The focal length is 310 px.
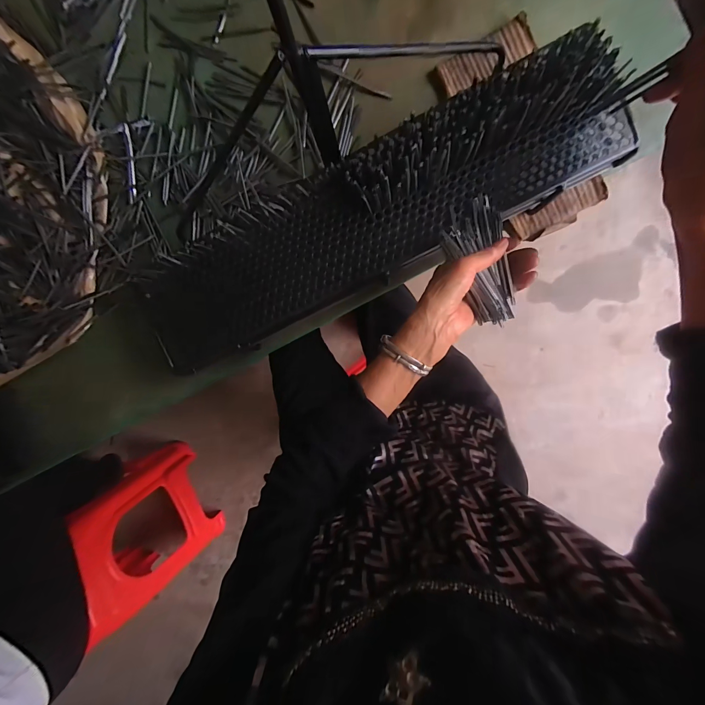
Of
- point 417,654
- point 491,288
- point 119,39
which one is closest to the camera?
point 417,654

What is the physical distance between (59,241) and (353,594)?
611 millimetres

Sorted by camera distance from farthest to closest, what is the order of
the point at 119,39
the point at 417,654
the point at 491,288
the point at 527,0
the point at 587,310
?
the point at 587,310 > the point at 119,39 > the point at 527,0 > the point at 491,288 > the point at 417,654

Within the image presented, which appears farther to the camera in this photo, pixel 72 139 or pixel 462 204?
pixel 72 139

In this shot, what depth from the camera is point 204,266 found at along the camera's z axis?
411mm

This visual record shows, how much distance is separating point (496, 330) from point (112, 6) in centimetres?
109.2

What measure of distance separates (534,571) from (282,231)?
40.5 centimetres

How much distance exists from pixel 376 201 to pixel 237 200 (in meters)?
0.230

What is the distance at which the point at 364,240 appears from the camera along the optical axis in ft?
1.239

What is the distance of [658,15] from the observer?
0.398 meters

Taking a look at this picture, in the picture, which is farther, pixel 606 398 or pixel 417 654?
pixel 606 398

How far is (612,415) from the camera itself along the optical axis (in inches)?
38.99

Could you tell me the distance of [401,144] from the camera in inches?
12.92

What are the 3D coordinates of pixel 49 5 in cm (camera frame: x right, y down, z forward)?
(-45.1, -51.6, 46.8)

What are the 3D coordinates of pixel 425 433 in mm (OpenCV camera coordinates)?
(97, 109, 422)

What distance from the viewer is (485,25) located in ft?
1.392

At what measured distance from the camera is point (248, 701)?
0.171 metres

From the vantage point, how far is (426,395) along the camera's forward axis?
1.545ft

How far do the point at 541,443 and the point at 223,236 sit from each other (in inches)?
43.84

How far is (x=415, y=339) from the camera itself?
0.314 meters

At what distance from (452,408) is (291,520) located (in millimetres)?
268

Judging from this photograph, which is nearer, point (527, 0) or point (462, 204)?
point (462, 204)

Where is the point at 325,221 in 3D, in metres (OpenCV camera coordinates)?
(-0.033, -0.159, 0.382)
